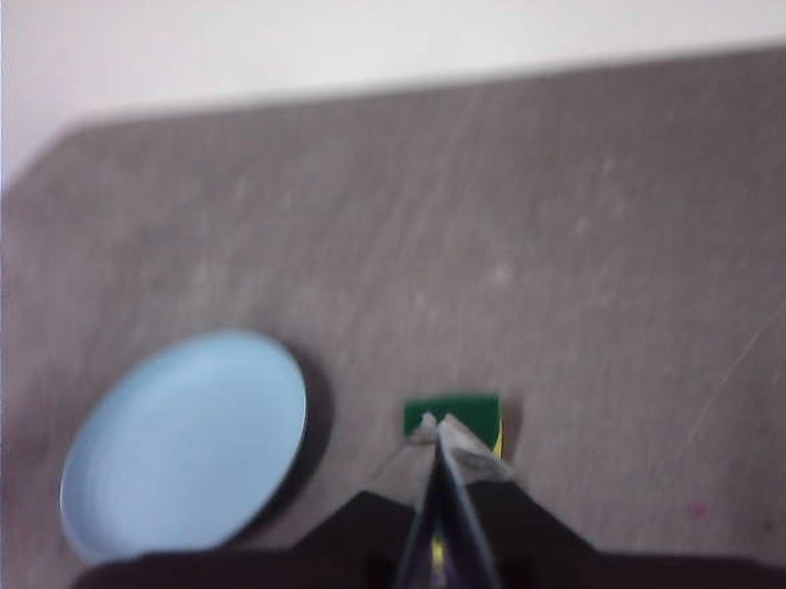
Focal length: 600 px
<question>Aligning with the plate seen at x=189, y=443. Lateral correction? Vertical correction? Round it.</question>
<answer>8 inches left and 8 inches down, then it's aligned.</answer>
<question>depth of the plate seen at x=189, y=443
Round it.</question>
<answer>19 inches, roughly.</answer>
